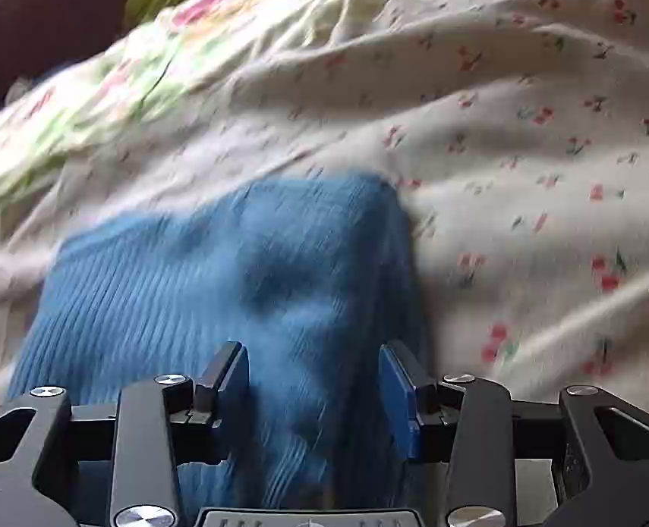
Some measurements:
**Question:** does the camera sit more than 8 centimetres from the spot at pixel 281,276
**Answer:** yes

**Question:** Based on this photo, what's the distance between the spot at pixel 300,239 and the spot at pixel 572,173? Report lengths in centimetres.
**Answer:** 12.2 centimetres

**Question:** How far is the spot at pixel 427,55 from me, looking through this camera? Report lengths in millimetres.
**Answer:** 322 millimetres

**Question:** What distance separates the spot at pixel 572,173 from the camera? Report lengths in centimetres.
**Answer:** 22.6 centimetres

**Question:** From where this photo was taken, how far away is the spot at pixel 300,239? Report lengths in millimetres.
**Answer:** 203 millimetres

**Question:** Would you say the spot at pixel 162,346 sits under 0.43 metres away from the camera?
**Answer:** yes

